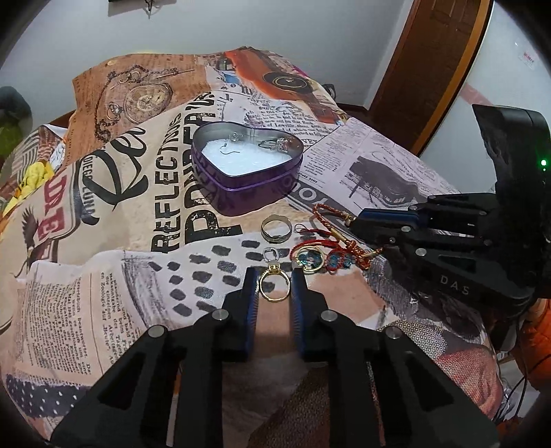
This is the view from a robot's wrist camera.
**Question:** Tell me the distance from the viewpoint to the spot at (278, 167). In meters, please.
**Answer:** 0.151m

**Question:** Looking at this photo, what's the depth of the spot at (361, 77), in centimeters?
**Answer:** 157.7cm

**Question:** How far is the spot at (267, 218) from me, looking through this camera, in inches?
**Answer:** 6.1in

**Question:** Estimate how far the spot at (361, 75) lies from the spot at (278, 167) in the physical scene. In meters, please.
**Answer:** 2.125m

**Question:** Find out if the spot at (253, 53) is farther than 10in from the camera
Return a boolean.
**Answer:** true

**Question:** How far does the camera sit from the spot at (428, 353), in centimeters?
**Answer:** 7.6cm

